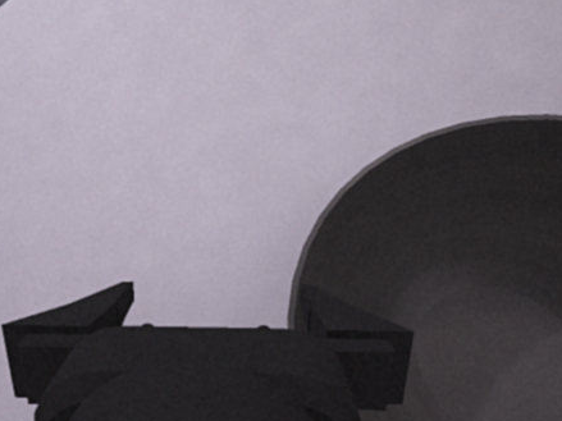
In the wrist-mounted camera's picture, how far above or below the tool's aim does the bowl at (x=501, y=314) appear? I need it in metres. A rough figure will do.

Down: 0.04 meters

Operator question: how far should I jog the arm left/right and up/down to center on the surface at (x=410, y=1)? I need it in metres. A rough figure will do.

Right: 0.17 meters, up: 0.16 meters

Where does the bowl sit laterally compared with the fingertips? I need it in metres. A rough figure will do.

Right: 0.16 meters

